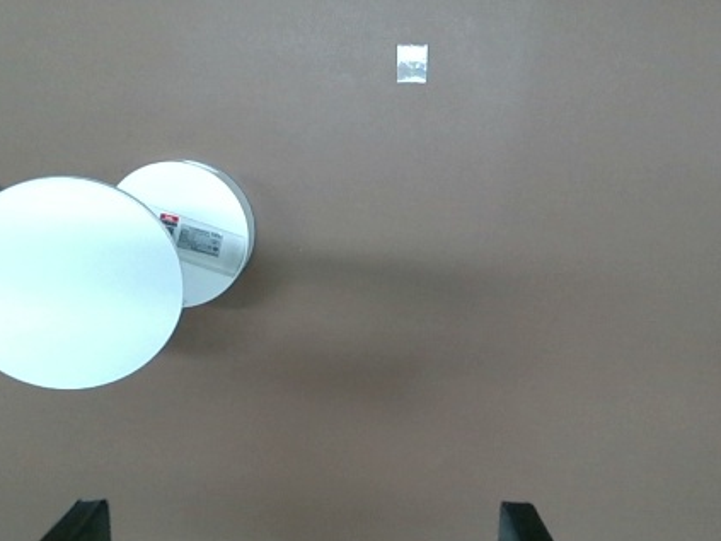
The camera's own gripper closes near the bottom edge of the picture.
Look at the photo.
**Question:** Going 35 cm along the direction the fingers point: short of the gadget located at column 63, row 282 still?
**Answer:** no

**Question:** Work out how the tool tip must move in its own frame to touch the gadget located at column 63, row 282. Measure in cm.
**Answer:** left: 13.8 cm; up: 3.8 cm; forward: 18.2 cm

